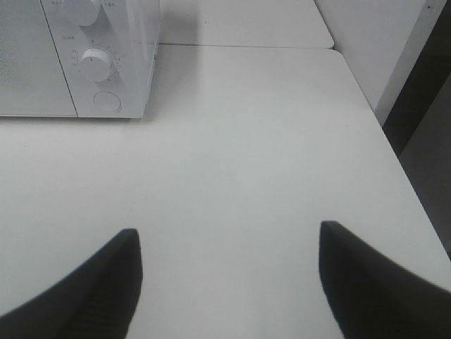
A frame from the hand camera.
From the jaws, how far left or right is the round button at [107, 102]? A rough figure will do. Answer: 15 cm to the left
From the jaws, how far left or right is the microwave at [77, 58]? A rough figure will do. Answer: 17 cm to the left
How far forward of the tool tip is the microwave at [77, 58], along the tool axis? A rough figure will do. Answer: 35 cm
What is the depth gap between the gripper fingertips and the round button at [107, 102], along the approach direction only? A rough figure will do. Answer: 39 cm
